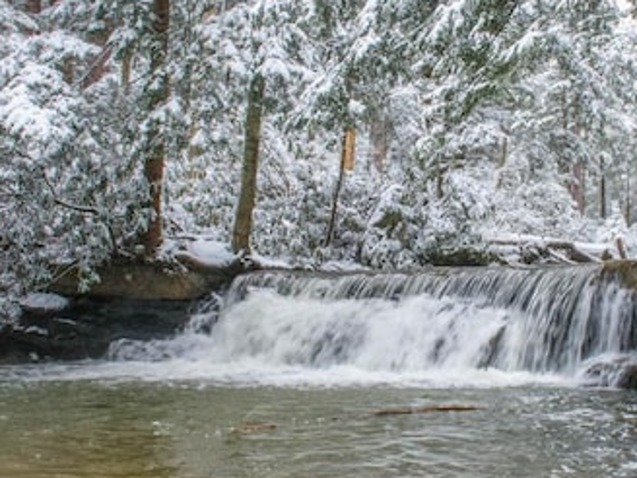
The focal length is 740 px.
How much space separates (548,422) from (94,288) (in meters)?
9.67

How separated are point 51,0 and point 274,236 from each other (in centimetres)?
1151

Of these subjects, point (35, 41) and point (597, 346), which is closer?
point (597, 346)

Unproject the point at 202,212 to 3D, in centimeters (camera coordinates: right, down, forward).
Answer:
(-243, -57, 1665)

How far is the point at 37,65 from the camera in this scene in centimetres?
1210

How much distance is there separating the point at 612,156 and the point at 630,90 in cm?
613

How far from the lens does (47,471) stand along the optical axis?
505 centimetres

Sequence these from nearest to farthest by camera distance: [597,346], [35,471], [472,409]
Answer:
[35,471] → [472,409] → [597,346]

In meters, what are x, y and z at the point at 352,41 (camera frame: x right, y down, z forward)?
(0.34, -1.92, 7.24)

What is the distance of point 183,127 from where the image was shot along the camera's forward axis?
41.5 ft

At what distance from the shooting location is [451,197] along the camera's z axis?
55.0 feet

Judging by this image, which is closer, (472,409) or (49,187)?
(472,409)

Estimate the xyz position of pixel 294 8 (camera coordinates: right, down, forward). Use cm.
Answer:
(-22, -229, 747)

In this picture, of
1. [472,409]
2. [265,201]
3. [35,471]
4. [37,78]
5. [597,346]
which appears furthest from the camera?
[265,201]

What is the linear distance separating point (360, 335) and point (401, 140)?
28.4ft

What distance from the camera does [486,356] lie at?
9.61 m

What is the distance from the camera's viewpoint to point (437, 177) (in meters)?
16.2

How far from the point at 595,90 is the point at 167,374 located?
464 inches

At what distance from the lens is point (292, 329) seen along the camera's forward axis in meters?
11.9

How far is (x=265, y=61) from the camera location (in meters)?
12.1

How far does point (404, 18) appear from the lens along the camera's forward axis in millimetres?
6926

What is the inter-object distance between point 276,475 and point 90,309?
9.95 meters
